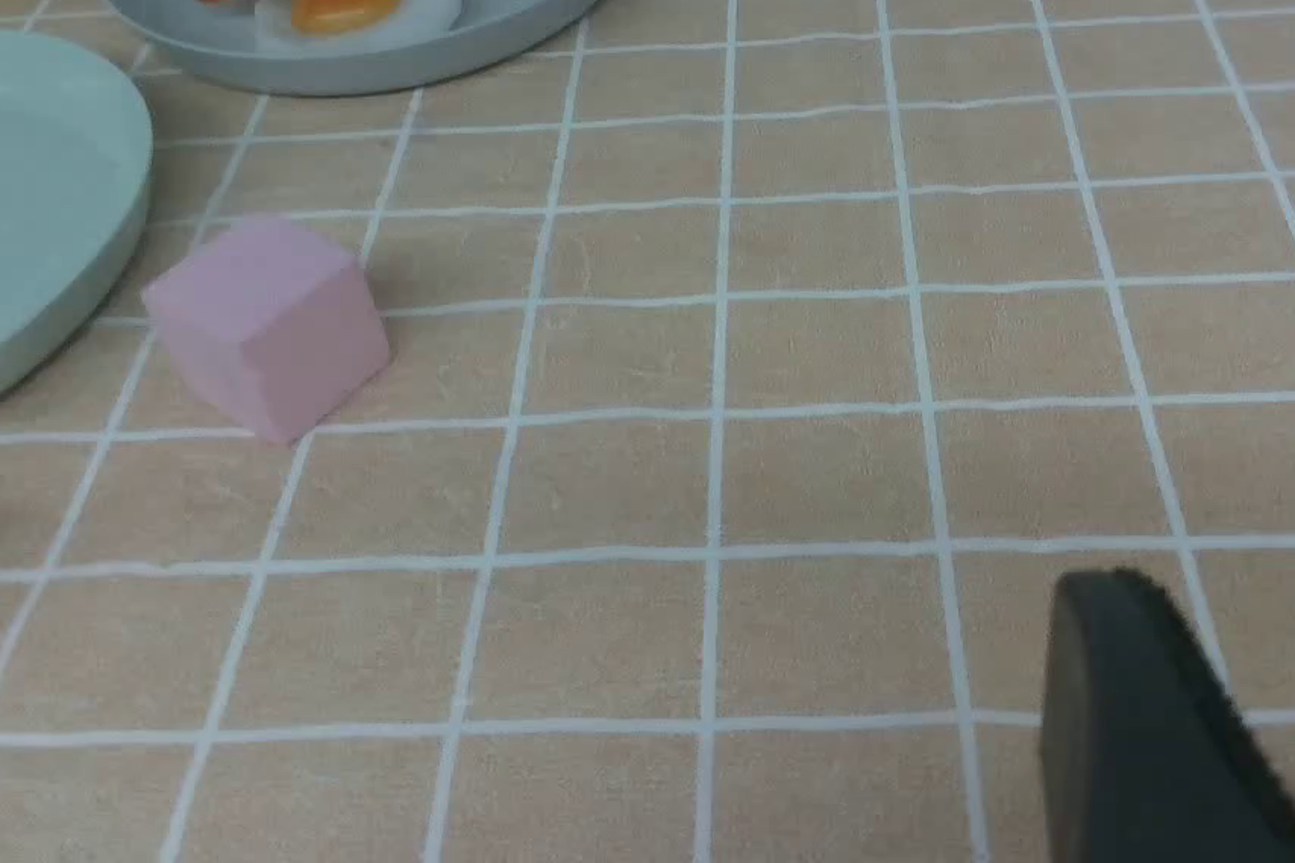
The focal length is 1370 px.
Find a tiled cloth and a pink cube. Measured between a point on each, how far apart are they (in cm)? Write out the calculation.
Tiled cloth: pixel (959, 266), depth ~ 34.4 cm
Pink cube: pixel (264, 314), depth ~ 30.0 cm
Gap in the image plane ~ 16.0 cm
Depth gap = 34.4 - 30.0 = 4.4 cm
Straight-line distance = sqrt(gap in the image plane**2 + depth gap**2) = sqrt(16.0**2 + 4.4**2) = 16.6 cm
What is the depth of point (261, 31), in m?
0.437
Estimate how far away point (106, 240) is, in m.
0.346
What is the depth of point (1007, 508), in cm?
28.8
